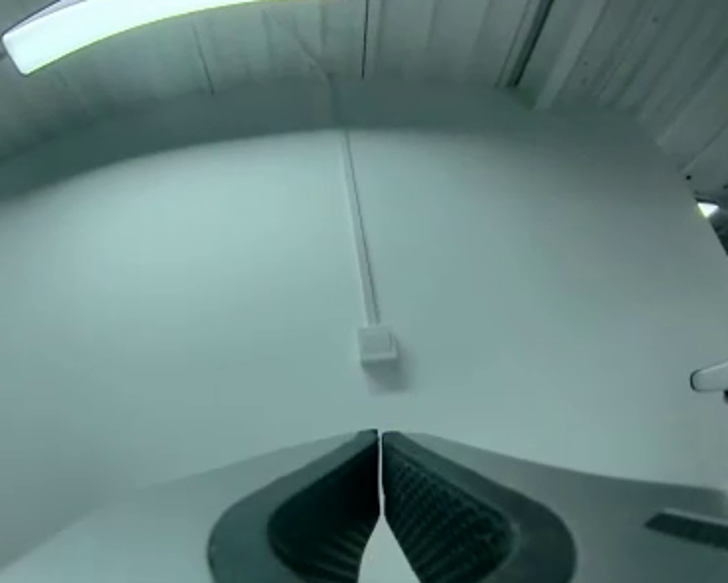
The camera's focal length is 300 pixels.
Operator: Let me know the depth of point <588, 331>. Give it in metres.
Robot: 0.786 metres
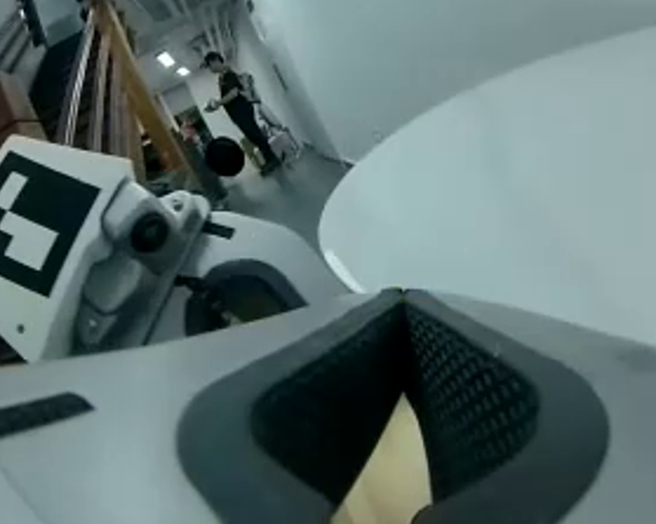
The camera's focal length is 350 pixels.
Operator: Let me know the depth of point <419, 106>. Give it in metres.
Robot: 1.306 metres
